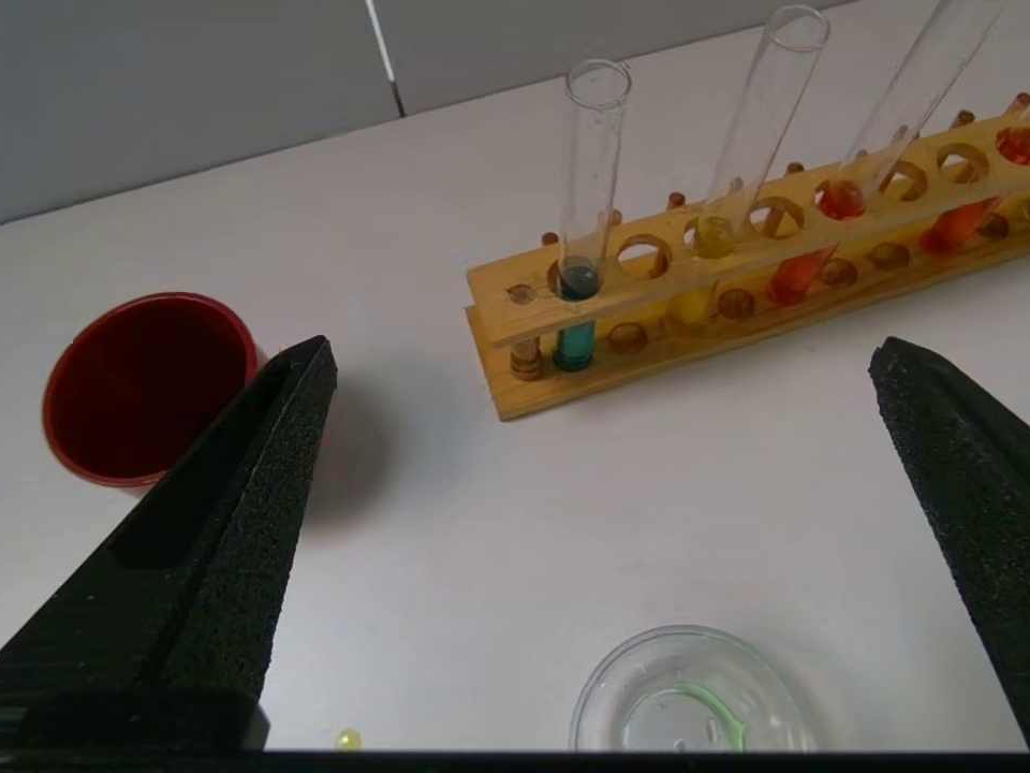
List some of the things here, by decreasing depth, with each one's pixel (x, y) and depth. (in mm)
red cup: [135, 389]; 304 mm
glass test tube: [592, 271]; 276 mm
glass test tube: [956, 30]; 218 mm
glass test tube: [793, 39]; 201 mm

